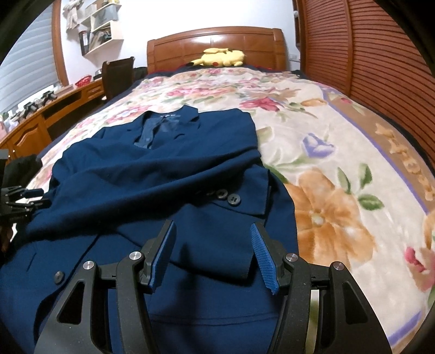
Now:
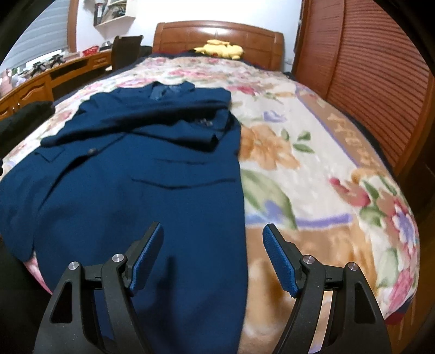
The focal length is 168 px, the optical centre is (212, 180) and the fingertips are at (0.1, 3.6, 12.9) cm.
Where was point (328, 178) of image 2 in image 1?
[404, 252]
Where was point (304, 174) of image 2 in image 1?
[381, 263]
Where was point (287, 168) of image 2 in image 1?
[362, 262]
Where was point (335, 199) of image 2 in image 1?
[412, 294]
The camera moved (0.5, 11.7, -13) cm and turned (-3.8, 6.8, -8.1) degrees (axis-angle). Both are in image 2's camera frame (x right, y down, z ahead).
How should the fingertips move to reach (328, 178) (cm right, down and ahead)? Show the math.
Match in image 1: (404, 252)
Lens distortion: too large to triangulate
Estimated depth ≈ 24.0 cm
Right of the camera ≈ 19.9 cm
Down from the camera ≈ -0.4 cm
Offset = (right, down, depth) − fingertips = (19.9, -0.4, 24.0) − (0.1, 3.6, 12.9) = (19.8, -4.0, 11.1) cm
Would closing now pinch that exact spot? no
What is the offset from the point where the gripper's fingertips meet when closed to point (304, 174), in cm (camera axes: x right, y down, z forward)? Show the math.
Match in image 1: (381, 263)
Lens distortion: too large to triangulate
Estimated depth ≈ 24.7 cm
Right of the camera ≈ 15.1 cm
Down from the camera ≈ -1.0 cm
Offset = (right, down, depth) − fingertips = (15.1, -1.0, 24.7) − (0.1, 3.6, 12.9) = (15.0, -4.6, 11.8) cm
Would closing now pinch that exact spot? no
